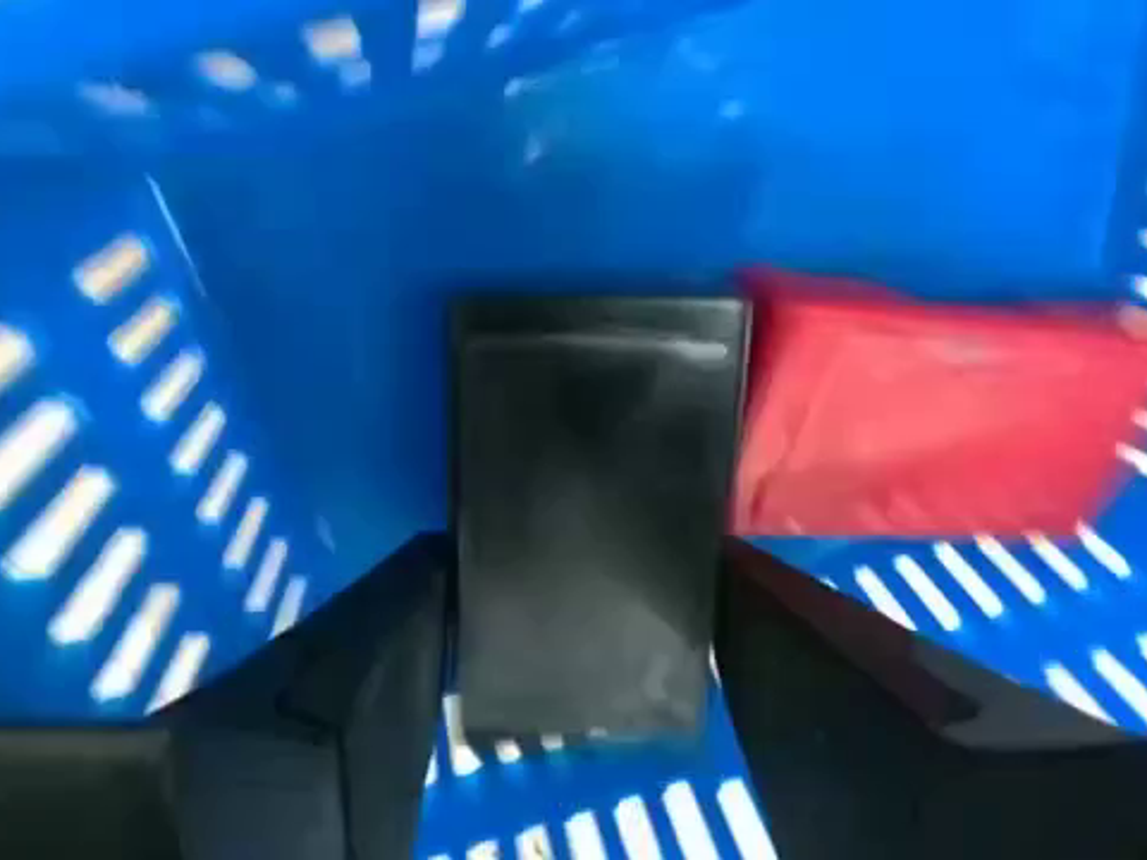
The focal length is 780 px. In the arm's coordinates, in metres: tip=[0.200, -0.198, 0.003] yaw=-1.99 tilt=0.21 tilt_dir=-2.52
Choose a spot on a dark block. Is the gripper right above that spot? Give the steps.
Dark block: at (596, 381)
Going straight down, the gripper lands at: (581, 568)
Error right in the image ≈ 0.000 m
Error up in the image ≈ 0.030 m
Image right, in the arm's axes = (cos(yaw), sin(yaw)) = (cos(-1.99), sin(-1.99)) = (-0.407, -0.913)
Image up, in the arm's axes = (-sin(yaw), cos(yaw)) = (0.913, -0.407)
Move = error right × image right + error up × image up = 0.000 × (-0.407, -0.913) + 0.030 × (0.913, -0.407) = (0.027, -0.012) m
Target = tip + move = (0.200, -0.198) + (0.027, -0.012) = (0.227, -0.210) m
Length of the move = √(0.027² + (-0.012)²) = 0.030 m
Lined up (within 0.02 m)? 0.030 ≥ 0.02, so no
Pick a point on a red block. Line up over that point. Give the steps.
Red block: at (942, 414)
Going straight down, the gripper lands at: (581, 568)
Error right in the image ≈ 0.066 m
Error up in the image ≈ 0.011 m
Image right, in the arm's axes = (cos(yaw), sin(yaw)) = (cos(-1.99), sin(-1.99)) = (-0.407, -0.913)
Image up, in the arm's axes = (-sin(yaw), cos(yaw)) = (0.913, -0.407)
Move = error right × image right + error up × image up = 0.066 × (-0.407, -0.913) + 0.011 × (0.913, -0.407) = (-0.017, -0.065) m
Target = tip + move = (0.200, -0.198) + (-0.017, -0.065) = (0.183, -0.263) m
Length of the move = √((-0.017)² + (-0.065)²) = 0.067 m
Lined up before moving (within 0.02 m)? 0.067 ≥ 0.02, so no
